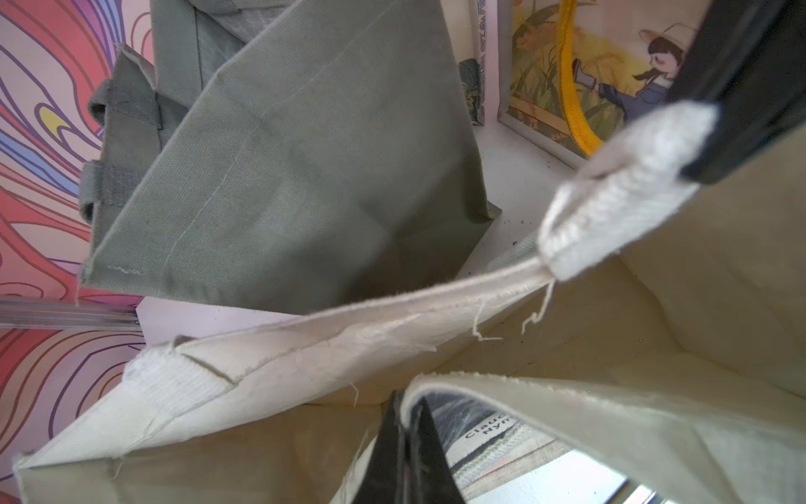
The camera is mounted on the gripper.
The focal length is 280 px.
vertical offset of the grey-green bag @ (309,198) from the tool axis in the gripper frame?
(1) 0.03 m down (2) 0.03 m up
(2)
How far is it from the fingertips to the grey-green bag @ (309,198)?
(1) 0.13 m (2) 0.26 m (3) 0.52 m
(1)
